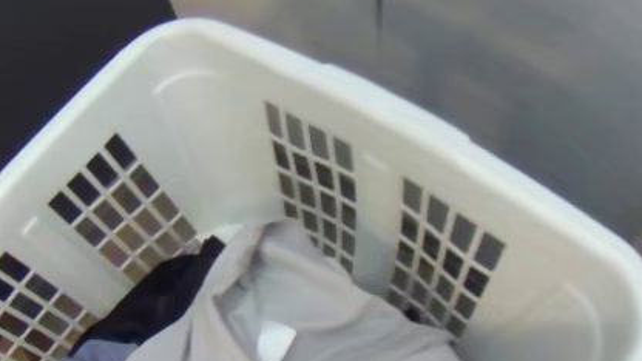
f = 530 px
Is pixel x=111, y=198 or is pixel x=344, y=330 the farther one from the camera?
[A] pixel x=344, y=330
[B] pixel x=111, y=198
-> B
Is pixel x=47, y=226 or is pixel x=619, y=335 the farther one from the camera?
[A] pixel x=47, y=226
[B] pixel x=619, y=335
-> A
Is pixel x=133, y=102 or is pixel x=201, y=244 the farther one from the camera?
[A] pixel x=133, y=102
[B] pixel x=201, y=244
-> B
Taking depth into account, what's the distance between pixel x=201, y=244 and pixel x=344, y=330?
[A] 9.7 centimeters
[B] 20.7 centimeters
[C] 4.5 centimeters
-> B
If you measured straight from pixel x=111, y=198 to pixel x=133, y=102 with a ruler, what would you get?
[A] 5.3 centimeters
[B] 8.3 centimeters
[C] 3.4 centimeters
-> B
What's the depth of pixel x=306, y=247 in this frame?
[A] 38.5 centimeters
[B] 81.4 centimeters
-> A
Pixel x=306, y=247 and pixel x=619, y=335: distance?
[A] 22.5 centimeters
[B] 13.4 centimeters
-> A
